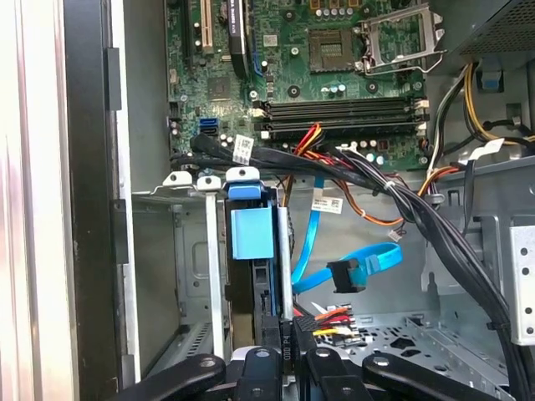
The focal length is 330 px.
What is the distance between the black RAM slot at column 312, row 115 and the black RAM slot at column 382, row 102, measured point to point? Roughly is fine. They're about 7 centimetres apart.
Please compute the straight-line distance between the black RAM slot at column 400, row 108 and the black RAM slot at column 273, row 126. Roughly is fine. Close to 12 centimetres.
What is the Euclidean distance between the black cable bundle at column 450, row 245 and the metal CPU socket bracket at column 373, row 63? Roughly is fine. Looks like 19 centimetres.
